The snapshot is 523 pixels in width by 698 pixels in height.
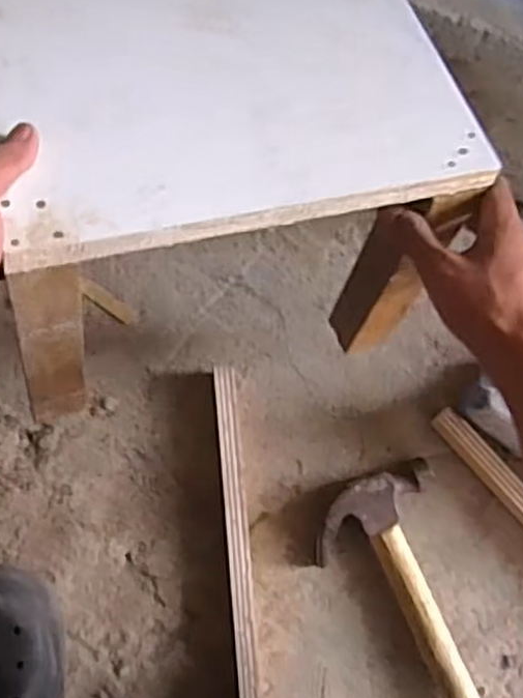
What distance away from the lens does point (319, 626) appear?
661 mm

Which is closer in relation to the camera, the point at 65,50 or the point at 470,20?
the point at 65,50

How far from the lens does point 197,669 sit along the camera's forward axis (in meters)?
0.643

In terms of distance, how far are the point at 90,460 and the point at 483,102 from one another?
44.9cm

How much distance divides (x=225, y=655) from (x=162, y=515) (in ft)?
0.434

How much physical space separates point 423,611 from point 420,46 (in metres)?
0.447

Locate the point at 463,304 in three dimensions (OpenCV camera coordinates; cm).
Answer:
(11.5, -2.5, 43.7)

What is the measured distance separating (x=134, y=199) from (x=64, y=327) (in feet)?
0.313

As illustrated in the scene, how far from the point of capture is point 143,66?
1.502ft

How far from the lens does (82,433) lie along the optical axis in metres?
0.684

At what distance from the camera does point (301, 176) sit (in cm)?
43.4

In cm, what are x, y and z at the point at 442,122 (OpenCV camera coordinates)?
(11.0, -13.7, 46.9)

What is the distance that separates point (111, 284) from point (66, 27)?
0.283 m

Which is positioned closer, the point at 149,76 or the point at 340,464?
the point at 149,76

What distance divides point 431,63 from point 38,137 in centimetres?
25.1

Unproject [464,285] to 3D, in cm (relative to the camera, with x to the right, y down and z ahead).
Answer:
(11.5, -3.6, 43.6)

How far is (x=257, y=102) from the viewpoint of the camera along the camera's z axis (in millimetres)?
457

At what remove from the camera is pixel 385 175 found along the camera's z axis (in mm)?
443

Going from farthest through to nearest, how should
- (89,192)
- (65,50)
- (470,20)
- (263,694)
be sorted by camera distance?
(263,694) → (470,20) → (65,50) → (89,192)

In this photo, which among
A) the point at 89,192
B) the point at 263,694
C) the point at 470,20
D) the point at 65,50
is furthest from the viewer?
the point at 263,694

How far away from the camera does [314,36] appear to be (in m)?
0.485

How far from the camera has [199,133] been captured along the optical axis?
0.441 metres

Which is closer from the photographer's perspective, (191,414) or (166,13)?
(166,13)
